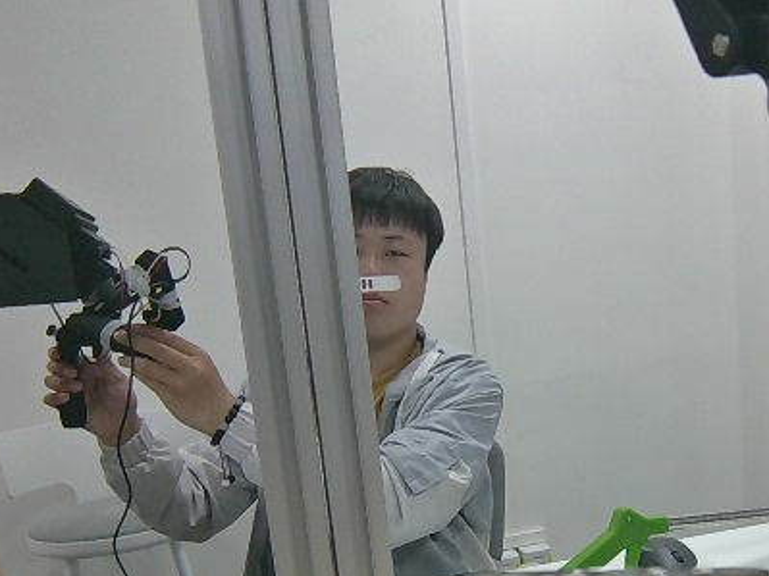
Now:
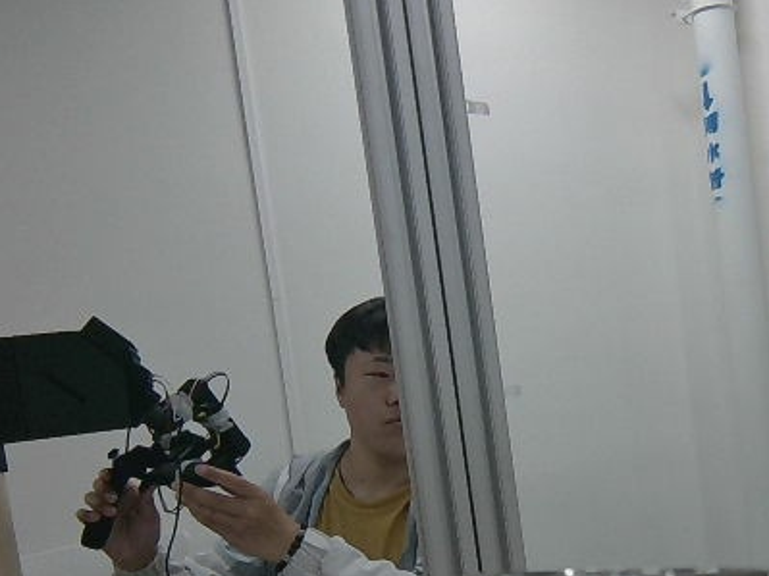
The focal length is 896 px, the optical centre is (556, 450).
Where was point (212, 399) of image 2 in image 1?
[168, 276]
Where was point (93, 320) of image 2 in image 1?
[35, 182]
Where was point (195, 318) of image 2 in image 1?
[216, 190]
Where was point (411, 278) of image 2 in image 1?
[247, 137]
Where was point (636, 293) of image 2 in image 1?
[686, 182]
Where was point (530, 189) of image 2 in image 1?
[576, 62]
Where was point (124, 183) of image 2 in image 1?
[142, 41]
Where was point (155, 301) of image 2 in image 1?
[174, 170]
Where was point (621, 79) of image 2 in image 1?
out of view
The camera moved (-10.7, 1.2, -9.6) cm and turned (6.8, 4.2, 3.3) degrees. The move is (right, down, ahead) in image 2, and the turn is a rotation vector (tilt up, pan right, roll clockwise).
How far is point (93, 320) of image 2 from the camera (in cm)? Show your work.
In image 1: (35, 182)
Lens distortion: small
With the camera's turn undone = (35, 182) rotated by (-6.8, -4.2, -3.3) degrees = (-53, 317)
Shift in x = -53 - 93 = -146 px
Pixels from centre = -53 - 556 = -609 px
Depth = (focal length * move right - pixels from centre * move ahead) / shift = (896 * (-10.7) - (-609) * (-9.6)) / (-146) = (-9587.2 - 5846.4) / (-146) = -15433.6 / (-146) = 105.7 cm
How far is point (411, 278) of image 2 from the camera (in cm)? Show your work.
In image 1: (247, 137)
Lens distortion: small
With the camera's turn undone = (247, 137) rotated by (-6.8, -4.2, -3.3) degrees = (168, 265)
Shift in x = 168 - 411 = -243 px
Pixels from centre = 168 - 556 = -388 px
Depth = (focal length * move right - pixels from centre * move ahead) / shift = (896 * (-10.7) - (-388) * (-9.6)) / (-243) = (-9587.2 - 3724.8) / (-243) = -13312 / (-243) = 54.8 cm
